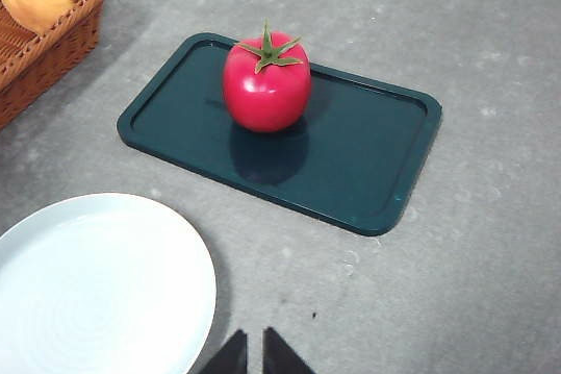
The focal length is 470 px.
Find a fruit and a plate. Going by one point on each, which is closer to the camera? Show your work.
Fruit: at (37, 2), depth ≈ 44.7 cm
Plate: at (37, 317), depth ≈ 34.1 cm
Compare the depths: 34.1 < 44.7
Answer: plate
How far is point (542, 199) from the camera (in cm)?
38.1
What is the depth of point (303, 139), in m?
0.422
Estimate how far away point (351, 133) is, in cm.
42.2
